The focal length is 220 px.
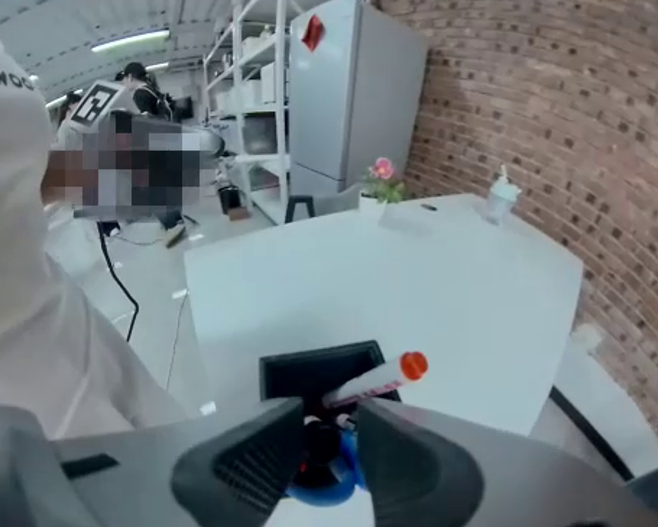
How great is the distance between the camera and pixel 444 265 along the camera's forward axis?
1.462 ft

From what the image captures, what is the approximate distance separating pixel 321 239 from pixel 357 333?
250 mm

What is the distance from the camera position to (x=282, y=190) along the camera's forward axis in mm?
1503

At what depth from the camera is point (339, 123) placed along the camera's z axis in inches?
36.01

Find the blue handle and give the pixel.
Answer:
[324, 475]

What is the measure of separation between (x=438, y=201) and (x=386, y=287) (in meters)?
0.57

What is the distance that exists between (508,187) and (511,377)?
0.65m

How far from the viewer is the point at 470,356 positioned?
0.27 meters

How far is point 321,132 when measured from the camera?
102.4 centimetres

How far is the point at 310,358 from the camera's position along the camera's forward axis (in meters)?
0.15

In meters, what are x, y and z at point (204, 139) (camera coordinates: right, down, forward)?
(-0.133, -0.136, 0.205)

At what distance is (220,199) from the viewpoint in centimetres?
213.1

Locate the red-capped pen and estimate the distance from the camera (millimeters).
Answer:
[379,380], 114 millimeters

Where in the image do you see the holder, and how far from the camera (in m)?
[315,367], 0.151 m

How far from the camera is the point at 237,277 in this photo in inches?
14.77

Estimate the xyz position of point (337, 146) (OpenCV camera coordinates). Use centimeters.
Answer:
(3.9, -54.9, 97.8)

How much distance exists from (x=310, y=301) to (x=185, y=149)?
26.1 centimetres

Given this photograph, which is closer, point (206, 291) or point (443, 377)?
point (443, 377)

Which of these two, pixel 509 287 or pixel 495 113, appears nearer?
pixel 509 287
